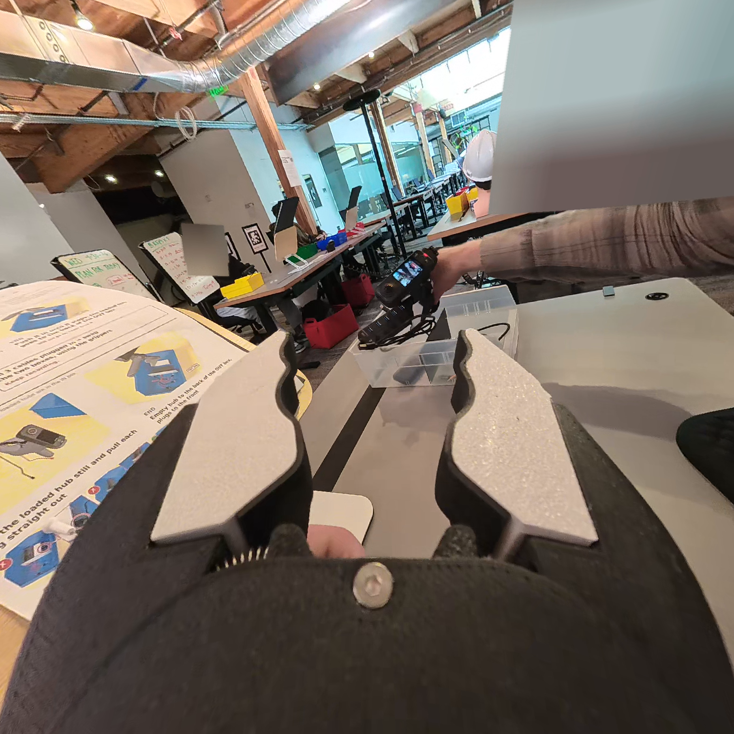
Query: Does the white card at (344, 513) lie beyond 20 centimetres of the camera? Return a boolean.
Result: true
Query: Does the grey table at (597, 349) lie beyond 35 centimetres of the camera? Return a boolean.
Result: true
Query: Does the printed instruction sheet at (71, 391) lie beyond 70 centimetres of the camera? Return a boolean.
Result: false
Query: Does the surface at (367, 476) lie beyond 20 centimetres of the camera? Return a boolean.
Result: true
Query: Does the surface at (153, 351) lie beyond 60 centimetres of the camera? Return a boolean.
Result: false
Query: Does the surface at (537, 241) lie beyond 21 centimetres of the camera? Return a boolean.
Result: true
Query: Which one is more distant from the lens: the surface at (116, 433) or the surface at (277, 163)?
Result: the surface at (277, 163)
